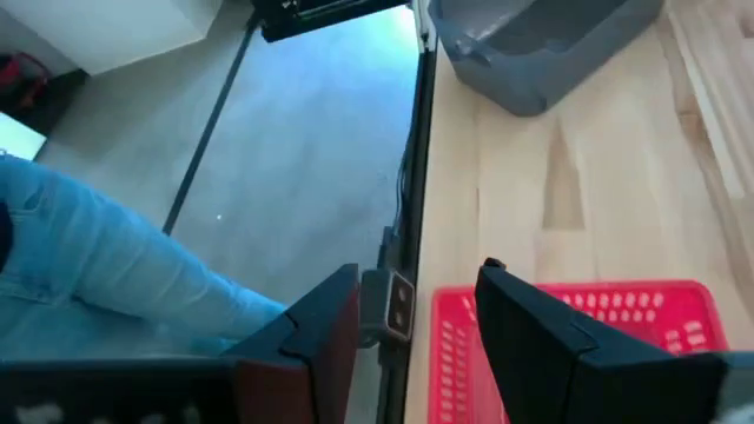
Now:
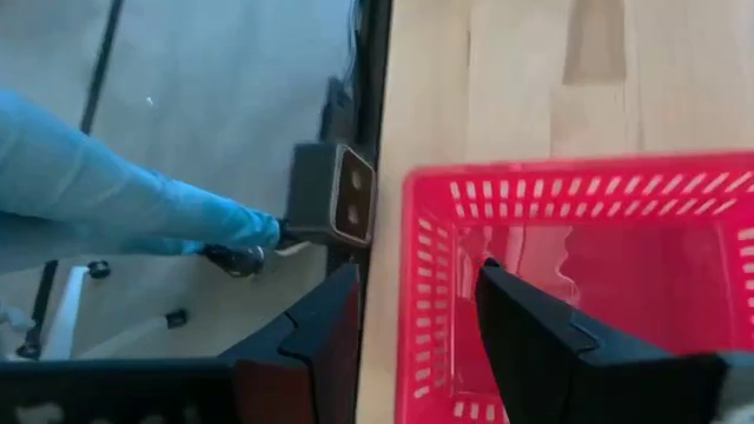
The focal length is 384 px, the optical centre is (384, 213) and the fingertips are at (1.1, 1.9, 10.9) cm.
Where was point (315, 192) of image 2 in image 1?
[375, 302]
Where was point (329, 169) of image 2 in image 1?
[385, 286]
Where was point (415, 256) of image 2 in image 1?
[440, 346]
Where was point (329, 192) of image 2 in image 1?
[385, 300]
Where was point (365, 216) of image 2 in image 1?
[407, 320]
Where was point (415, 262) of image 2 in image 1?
[440, 350]
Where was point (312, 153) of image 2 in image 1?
[373, 276]
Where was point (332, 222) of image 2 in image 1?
[386, 320]
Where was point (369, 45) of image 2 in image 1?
[410, 199]
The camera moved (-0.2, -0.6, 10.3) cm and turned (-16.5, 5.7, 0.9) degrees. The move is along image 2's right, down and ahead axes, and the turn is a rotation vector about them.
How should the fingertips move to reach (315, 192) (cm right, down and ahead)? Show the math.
Same point in image 1: (375, 302)
Lens distortion: small
With the camera's turn undone = (375, 302) rotated by (16.5, -5.7, -0.9) degrees = (338, 190)
Disparity in x = 338 - 315 = 23 px
Pixels from centre = 338 - 384 = -46 px
Depth = (focal length * move right - pixels from centre * move ahead) / disparity = (384 * (-0.2) - (-46) * 10.3) / 23 = (-76.8 - (-473.8)) / 23 = 397 / 23 = 17.3 cm
Right of the camera = (x - centre x) * depth / focal length = (315 - 384) * 17.3 / 384 = -3.1 cm
Down from the camera = (y - centre y) * depth / focal length = (192 - 213) * 17.3 / 384 = -0.9 cm
From the fingertips = (right, down, depth) - fingertips = (-3.1, -0.9, 17.3) - (1.1, 1.9, 10.9) = (-4.2, -2.8, 6.4) cm
Between the fingers? no
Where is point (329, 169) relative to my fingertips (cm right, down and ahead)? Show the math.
Same point in image 1: (385, 286)
Lens distortion: small
With the camera's turn undone = (385, 286) rotated by (16.5, -5.7, -0.9) degrees = (347, 175)
Disparity in x = 347 - 329 = 18 px
Pixels from centre = 347 - 384 = -37 px
Depth = (focal length * move right - pixels from centre * move ahead) / disparity = (384 * (-0.2) - (-37) * 10.3) / 18 = (-76.8 - (-381.1)) / 18 = 304.3 / 18 = 16.9 cm
Right of the camera = (x - centre x) * depth / focal length = (329 - 384) * 16.9 / 384 = -2.4 cm
Down from the camera = (y - centre y) * depth / focal length = (169 - 213) * 16.9 / 384 = -1.9 cm
From the fingertips = (right, down, depth) - fingertips = (-2.4, -1.9, 16.9) - (1.1, 1.9, 10.9) = (-3.5, -3.8, 6.0) cm
Between the fingers? no
